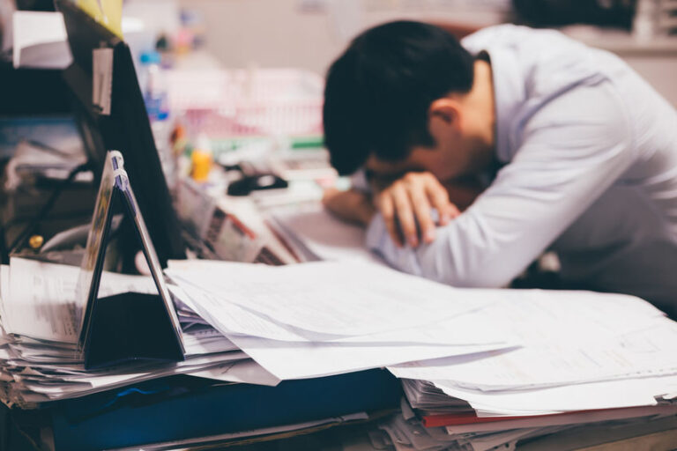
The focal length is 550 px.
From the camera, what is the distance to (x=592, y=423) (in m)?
0.61

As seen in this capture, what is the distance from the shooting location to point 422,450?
0.57 meters

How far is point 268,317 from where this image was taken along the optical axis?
590 millimetres

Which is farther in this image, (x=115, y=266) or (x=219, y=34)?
(x=219, y=34)

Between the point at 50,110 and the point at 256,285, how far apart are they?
1002 mm

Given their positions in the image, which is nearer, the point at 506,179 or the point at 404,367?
the point at 404,367

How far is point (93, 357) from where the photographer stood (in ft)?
1.73

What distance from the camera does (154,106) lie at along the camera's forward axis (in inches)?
45.4

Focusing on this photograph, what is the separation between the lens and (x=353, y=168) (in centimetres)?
106

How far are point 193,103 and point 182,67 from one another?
2.29 ft

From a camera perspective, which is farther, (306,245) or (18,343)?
(306,245)

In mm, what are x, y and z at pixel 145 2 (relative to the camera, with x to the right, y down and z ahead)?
(-834, -967, 2375)

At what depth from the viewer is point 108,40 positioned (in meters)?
0.68

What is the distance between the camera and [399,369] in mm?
556

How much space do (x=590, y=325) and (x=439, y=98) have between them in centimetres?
47

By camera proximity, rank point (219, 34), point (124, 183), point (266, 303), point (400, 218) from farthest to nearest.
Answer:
point (219, 34) > point (400, 218) > point (266, 303) > point (124, 183)

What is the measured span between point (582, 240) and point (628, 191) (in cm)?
16

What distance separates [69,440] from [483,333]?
44 cm

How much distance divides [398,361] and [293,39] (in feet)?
9.77

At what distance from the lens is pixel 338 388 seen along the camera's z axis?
58 cm

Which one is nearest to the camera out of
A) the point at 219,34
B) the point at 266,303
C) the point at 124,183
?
the point at 124,183

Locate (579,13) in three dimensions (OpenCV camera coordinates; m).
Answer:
(1.16, -1.02, 2.64)

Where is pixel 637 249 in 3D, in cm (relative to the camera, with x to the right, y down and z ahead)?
(54, 4, 99)
